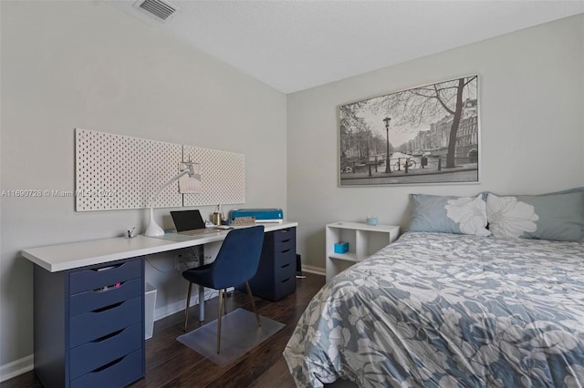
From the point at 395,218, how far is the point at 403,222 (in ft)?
0.33

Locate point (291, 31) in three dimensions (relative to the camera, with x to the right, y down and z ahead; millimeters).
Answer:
(-4, -1454, 2248)

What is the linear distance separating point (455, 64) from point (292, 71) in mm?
1722

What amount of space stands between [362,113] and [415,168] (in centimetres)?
92

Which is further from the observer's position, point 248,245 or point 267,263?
point 267,263

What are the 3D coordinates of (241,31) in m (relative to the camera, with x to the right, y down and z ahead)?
(-0.45, -1.46, 2.25)

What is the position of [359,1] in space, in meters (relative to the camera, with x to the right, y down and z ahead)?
(0.51, -1.46, 1.90)

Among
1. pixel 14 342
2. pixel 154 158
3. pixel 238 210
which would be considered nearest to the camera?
pixel 14 342

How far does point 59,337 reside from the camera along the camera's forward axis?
125 cm

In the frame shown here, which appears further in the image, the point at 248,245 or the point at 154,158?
the point at 154,158

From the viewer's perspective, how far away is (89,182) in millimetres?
1795

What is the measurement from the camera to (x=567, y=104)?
2.07m

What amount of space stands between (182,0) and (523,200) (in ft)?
10.4

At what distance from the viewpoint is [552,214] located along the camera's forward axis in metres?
1.95

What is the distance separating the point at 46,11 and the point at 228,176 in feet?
5.85

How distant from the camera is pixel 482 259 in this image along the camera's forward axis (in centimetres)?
148

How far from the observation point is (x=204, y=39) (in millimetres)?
2381

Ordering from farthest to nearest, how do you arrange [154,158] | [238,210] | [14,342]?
[238,210] > [154,158] > [14,342]

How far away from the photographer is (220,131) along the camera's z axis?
2.77 meters

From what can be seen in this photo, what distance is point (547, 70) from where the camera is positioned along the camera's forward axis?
2.15 m

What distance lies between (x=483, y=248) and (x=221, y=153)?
2.46m

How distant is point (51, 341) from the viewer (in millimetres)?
1340
